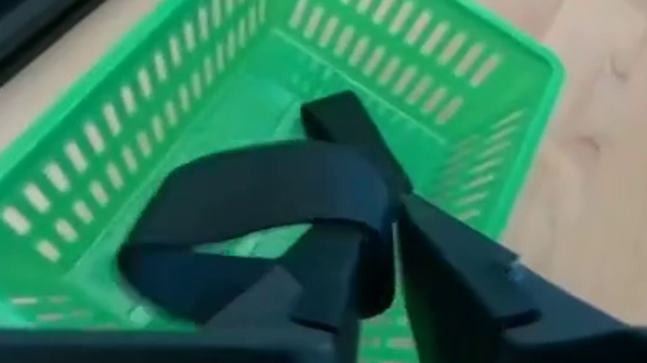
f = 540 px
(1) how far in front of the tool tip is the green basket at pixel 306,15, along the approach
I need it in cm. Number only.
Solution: 11.6
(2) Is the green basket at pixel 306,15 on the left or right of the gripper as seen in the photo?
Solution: left
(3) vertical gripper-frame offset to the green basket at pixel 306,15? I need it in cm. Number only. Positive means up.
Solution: +2.8
